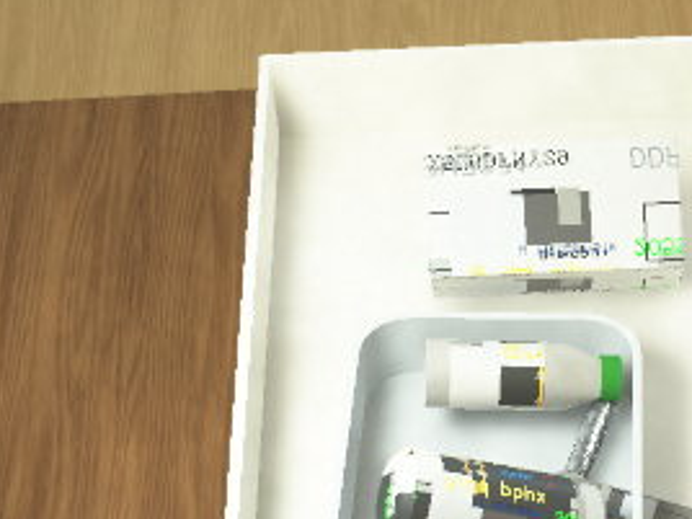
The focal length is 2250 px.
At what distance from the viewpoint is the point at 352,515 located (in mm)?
1418

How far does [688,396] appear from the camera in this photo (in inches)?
57.95

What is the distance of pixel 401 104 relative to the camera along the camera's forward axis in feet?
5.50

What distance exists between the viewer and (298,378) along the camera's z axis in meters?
1.51

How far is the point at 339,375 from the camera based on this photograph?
1513 millimetres

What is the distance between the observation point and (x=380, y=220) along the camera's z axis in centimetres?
162.3
